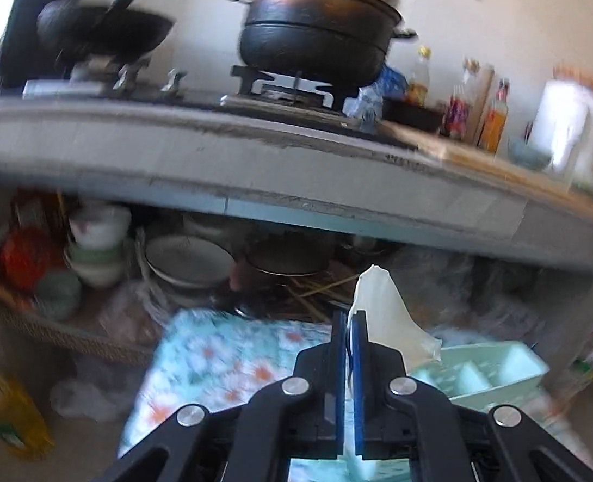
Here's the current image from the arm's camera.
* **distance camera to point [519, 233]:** 36.9 centimetres
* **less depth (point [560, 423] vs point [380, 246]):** point [560, 423]
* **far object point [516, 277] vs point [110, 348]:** point [516, 277]
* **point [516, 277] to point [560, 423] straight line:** 42.5 centimetres
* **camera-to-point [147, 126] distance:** 30.1 centimetres
